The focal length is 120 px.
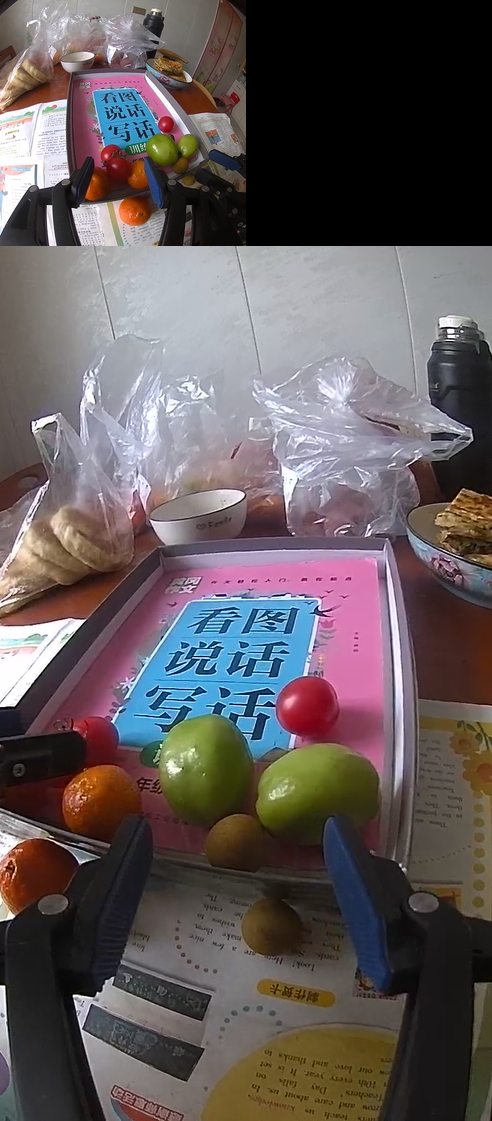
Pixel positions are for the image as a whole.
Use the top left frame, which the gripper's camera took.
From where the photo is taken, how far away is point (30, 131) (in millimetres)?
185

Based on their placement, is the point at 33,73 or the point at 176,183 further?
the point at 33,73

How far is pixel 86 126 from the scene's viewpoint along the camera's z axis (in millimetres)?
203

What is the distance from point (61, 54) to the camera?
1.078 feet

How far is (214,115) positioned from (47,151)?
48.5 centimetres

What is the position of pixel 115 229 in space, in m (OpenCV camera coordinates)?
(-0.009, 0.144, 0.108)

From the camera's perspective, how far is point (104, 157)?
0.493 ft

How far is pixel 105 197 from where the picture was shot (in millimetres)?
113

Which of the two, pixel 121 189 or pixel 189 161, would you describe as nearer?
pixel 121 189

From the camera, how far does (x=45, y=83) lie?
0.298 m

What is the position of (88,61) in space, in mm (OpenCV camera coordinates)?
(-102, -185, 306)

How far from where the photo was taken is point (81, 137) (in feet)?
0.608

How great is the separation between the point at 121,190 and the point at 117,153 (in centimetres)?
5.2

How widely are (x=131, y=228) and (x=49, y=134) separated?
212mm

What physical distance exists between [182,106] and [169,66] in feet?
0.460

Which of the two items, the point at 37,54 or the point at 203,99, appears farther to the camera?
the point at 203,99

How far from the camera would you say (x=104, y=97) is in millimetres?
263
